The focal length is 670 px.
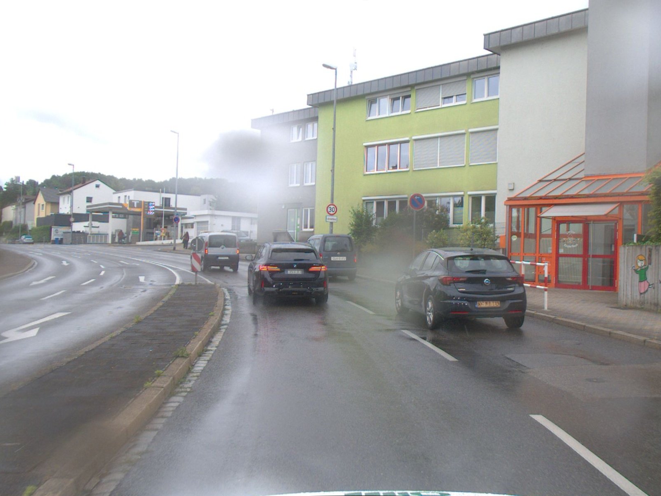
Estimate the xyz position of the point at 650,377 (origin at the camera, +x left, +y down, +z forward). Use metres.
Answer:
(-3.69, 1.42, 7.53)

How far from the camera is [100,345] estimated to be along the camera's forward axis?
9.37 meters

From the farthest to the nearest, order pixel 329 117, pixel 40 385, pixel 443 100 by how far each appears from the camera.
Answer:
pixel 329 117
pixel 443 100
pixel 40 385

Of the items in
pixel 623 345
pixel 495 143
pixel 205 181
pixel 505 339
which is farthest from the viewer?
pixel 495 143

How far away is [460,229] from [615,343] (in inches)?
922

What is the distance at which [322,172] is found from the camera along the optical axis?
146ft

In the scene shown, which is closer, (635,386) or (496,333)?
(635,386)

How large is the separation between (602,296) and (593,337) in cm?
730

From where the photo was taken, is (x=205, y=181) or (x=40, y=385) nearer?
(x=40, y=385)

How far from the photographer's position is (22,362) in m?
9.18

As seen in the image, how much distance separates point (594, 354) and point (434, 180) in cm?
2886

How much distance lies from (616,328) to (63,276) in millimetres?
23571

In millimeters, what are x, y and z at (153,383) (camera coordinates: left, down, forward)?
(1731, 1264, 6613)

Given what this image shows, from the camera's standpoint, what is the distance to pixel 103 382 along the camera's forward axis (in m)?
6.69

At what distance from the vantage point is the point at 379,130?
40726 millimetres

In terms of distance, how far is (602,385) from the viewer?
284 inches

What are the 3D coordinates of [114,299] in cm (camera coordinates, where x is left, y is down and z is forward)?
(571, 131, 1797)

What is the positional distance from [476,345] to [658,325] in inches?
131

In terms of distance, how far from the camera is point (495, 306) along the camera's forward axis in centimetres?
1128

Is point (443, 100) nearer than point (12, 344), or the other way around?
point (12, 344)

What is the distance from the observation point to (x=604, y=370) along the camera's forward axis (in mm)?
7988

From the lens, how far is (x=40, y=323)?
42.9ft

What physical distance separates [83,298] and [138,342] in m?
9.65
